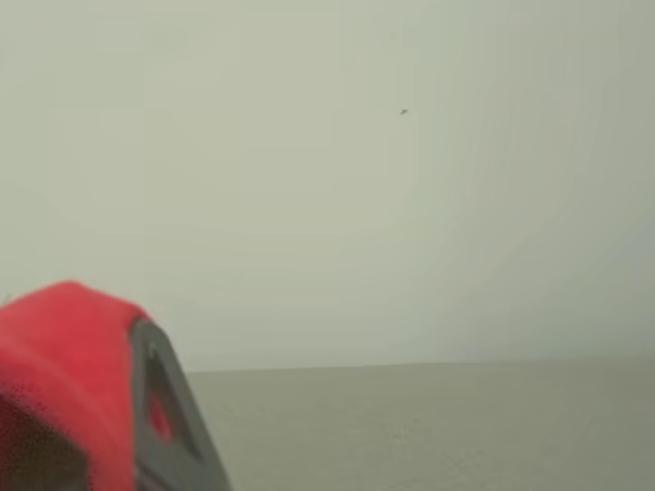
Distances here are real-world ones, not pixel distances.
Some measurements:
* **Euclidean pixel (246, 167)–pixel (582, 61):** 33.4 centimeters
* **pixel (582, 61) depth estimate:** 78.0 centimeters
* **pixel (85, 8) depth:** 60.4 centimeters
* **pixel (192, 102) z distance from camera:** 65.8 centimeters
* **depth of pixel (283, 207):** 71.7 centimeters
